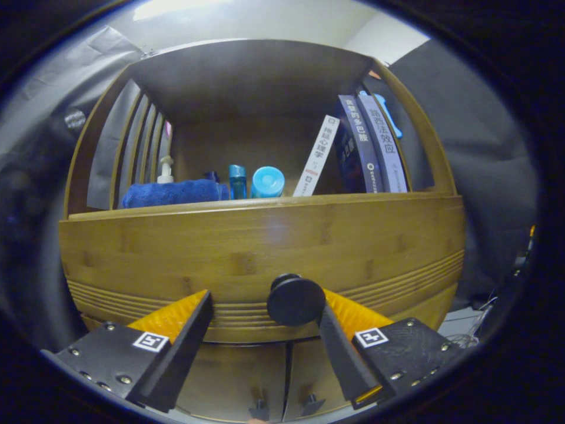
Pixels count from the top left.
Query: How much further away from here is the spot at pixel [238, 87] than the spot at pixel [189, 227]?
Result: ~0.257 metres
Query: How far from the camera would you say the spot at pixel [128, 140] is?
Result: ~0.275 metres
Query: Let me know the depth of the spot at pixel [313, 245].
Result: ~0.153 metres
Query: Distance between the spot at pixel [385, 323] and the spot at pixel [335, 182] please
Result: ~0.513 metres
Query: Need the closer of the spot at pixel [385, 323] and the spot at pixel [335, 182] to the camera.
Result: the spot at pixel [385, 323]
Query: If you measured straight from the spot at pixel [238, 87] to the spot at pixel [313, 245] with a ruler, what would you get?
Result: ~0.495 metres
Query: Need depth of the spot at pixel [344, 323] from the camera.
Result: ~0.091 metres
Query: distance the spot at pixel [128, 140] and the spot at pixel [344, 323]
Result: ~0.468 metres
